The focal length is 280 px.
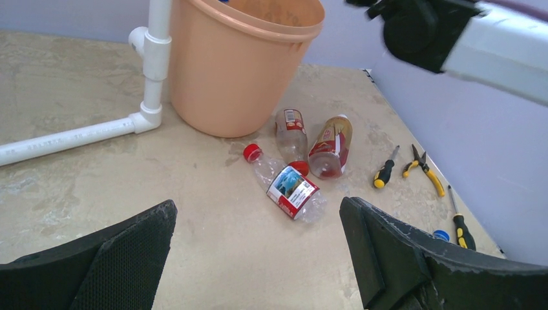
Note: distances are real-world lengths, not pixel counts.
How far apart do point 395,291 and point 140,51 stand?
0.41 meters

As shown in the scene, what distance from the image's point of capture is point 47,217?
345 millimetres

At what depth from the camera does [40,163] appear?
0.38m

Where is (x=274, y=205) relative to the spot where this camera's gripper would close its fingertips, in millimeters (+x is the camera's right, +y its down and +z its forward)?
(1, 59, 332)

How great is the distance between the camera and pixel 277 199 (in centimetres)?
46.7

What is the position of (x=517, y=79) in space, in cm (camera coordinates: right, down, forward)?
(20.0, -6.5, 22.9)

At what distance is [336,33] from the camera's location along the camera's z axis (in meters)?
0.80

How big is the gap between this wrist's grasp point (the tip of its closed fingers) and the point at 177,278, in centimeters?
27.7

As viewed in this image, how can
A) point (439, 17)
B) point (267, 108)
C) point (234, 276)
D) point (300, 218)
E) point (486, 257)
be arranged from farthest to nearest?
point (267, 108) > point (300, 218) > point (234, 276) > point (439, 17) > point (486, 257)

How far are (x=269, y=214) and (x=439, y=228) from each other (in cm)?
39.5

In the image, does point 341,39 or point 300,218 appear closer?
point 300,218

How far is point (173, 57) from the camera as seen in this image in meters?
0.43

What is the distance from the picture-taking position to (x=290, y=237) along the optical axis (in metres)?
0.46

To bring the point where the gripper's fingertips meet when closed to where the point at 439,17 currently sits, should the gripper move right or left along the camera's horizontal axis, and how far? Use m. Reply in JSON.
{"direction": "right", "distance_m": 0.140}

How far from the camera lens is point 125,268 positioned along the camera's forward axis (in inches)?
3.67

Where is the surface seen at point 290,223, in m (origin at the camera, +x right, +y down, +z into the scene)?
(0.021, 0.111, 0.471)

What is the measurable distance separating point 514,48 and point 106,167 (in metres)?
0.49

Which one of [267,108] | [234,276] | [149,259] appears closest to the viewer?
[149,259]

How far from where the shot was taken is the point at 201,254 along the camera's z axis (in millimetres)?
386

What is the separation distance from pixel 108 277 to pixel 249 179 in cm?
41.1

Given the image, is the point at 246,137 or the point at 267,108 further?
the point at 246,137

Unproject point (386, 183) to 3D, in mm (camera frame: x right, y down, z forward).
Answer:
(245, 59, 625)

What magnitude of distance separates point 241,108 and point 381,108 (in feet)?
1.71

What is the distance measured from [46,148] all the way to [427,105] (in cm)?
88.7

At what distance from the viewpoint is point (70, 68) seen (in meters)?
0.49

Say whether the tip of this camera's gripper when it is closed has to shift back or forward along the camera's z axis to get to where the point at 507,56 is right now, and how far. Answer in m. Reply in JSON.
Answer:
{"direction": "forward", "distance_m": 0.074}
